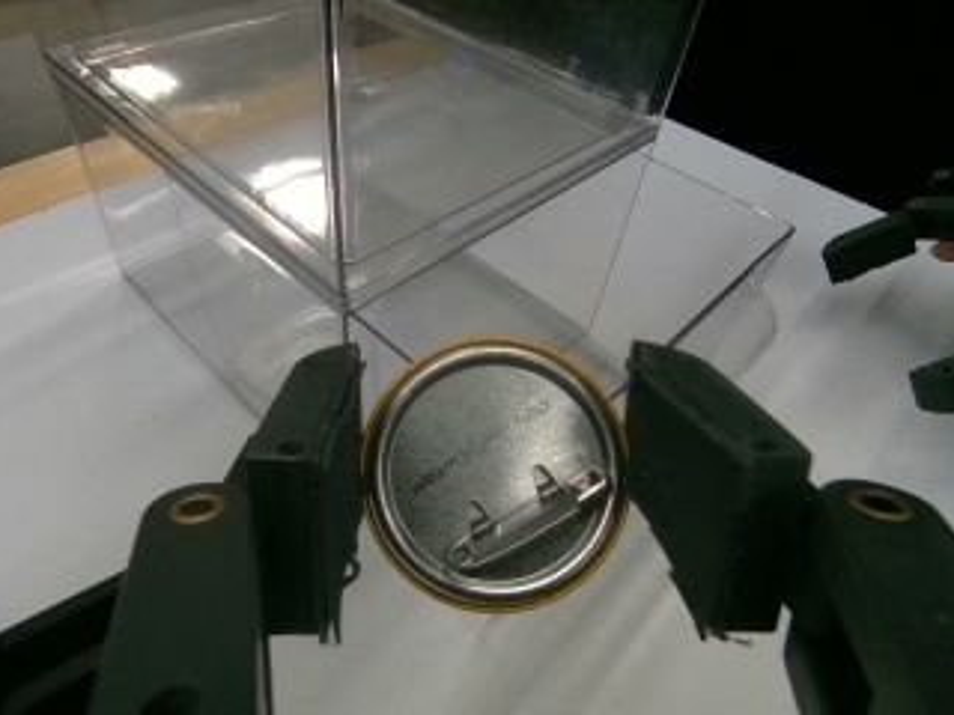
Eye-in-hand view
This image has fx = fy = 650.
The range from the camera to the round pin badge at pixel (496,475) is 0.100 meters.
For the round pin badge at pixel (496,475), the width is 0.039 meters.
